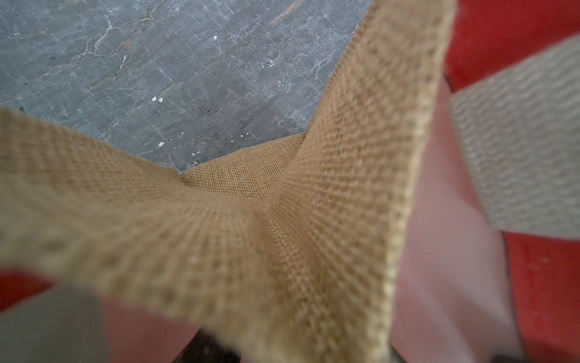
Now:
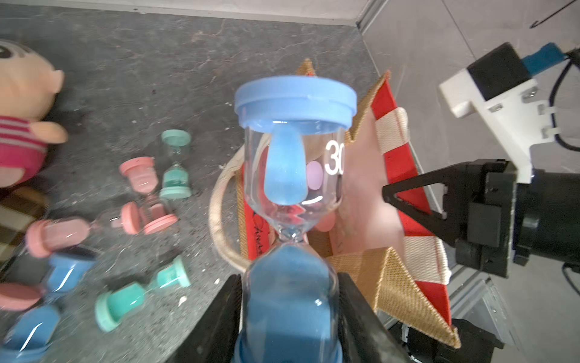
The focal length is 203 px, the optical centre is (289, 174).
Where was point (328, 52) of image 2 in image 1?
out of view
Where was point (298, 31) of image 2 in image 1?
out of view
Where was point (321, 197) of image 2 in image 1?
moved
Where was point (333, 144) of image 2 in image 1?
moved
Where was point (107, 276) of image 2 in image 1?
out of view
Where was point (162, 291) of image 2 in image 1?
out of view
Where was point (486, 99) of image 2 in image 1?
moved
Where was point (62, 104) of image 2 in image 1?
out of view
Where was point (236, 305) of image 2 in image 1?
moved
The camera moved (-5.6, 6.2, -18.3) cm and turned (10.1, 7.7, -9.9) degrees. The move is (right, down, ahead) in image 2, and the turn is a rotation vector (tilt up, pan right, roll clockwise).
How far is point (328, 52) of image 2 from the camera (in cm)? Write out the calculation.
In image 1: out of view, so can't triangulate
Depth by eye ≈ 57.4 cm
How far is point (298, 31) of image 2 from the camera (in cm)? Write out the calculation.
In image 1: out of view, so can't triangulate
Depth by eye ≈ 55.5 cm
